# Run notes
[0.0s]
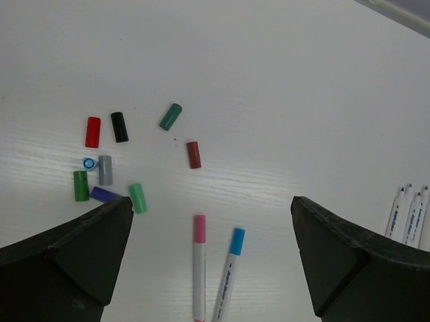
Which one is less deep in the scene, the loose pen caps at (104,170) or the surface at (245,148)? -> The loose pen caps at (104,170)
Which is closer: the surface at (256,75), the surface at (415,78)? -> The surface at (256,75)
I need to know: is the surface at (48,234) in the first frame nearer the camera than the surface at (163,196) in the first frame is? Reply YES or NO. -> YES
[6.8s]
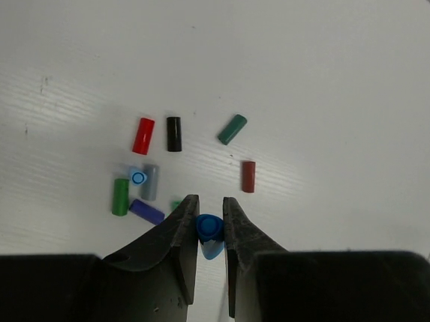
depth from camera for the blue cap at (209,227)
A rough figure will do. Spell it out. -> One hundred twenty-two millimetres
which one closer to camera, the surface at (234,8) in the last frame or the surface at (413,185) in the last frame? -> The surface at (234,8) in the last frame
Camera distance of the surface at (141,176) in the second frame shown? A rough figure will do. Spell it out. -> Two hundred twenty-nine millimetres
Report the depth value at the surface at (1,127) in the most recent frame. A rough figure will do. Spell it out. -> Two hundred seventeen millimetres
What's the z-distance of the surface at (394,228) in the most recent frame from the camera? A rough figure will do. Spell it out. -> Three hundred seventy-six millimetres
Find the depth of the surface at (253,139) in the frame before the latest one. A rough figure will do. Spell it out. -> Three hundred sixty-three millimetres
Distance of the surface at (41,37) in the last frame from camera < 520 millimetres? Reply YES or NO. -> YES
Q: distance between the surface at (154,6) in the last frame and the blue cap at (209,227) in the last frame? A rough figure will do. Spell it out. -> Two hundred four millimetres
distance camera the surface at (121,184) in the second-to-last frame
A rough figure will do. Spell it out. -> Three hundred six millimetres
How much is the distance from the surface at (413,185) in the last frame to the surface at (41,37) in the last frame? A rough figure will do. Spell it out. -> Four hundred forty-two millimetres
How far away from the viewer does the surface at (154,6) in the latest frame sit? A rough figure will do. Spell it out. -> Two hundred forty-five millimetres
